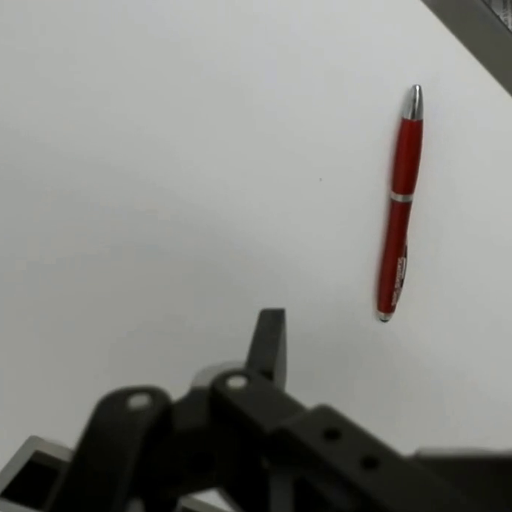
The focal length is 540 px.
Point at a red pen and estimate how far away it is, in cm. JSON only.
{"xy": [411, 117], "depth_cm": 26.0}
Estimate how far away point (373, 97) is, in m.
0.26
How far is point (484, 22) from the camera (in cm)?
25.2
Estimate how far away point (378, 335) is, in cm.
33.4
